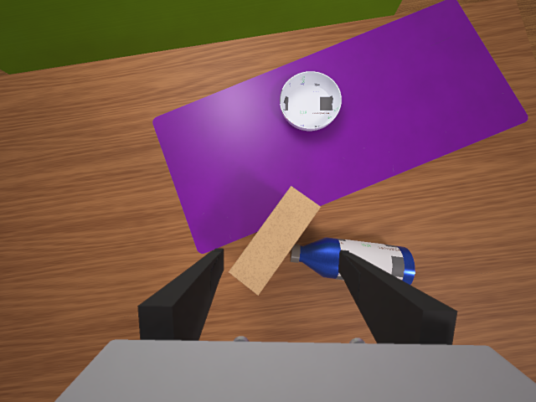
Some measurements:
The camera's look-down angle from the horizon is 82 deg.
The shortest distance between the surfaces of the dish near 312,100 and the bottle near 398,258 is 192 millimetres.
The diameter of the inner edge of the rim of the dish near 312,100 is 109 millimetres.
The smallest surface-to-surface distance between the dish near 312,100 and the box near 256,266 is 125 millimetres.
